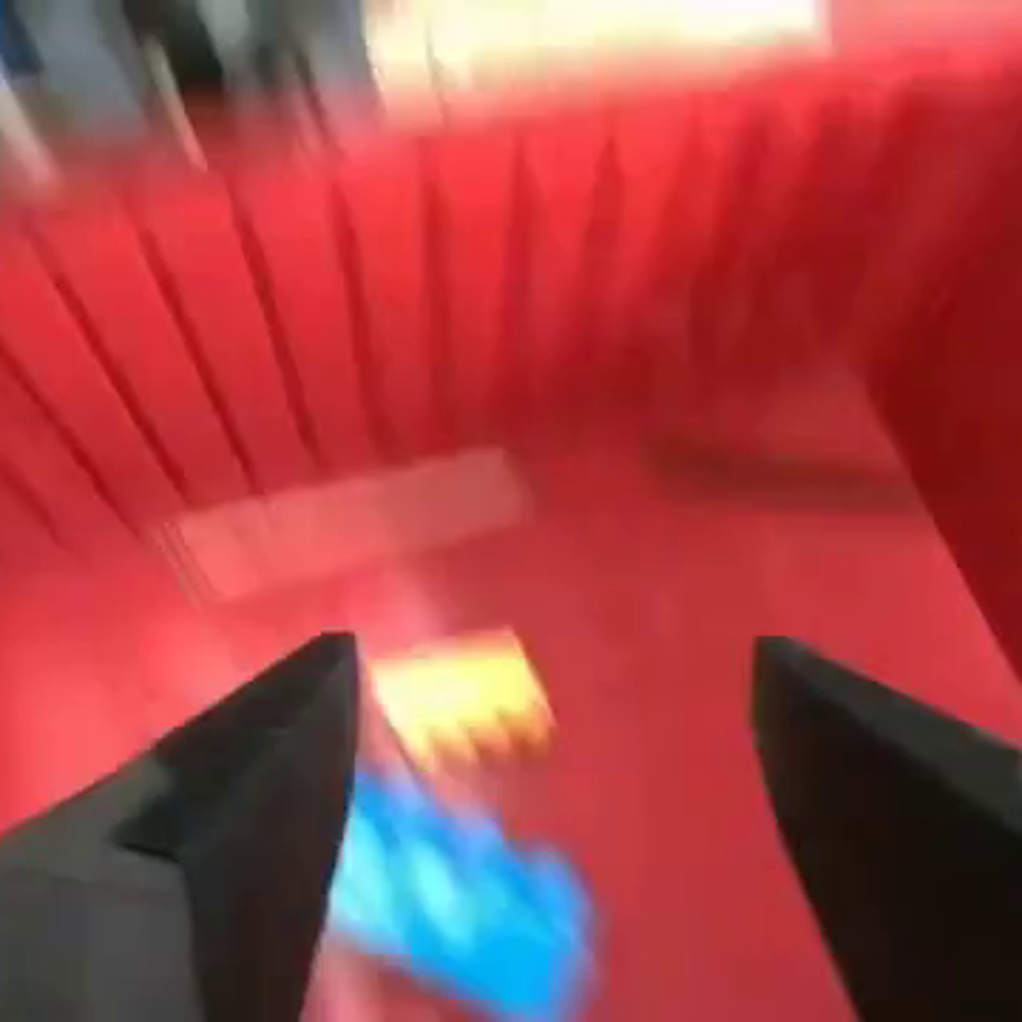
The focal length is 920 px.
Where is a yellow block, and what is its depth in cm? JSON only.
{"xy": [458, 696], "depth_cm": 40.9}
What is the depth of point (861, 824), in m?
0.080
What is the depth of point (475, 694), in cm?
41.0
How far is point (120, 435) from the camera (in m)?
0.348
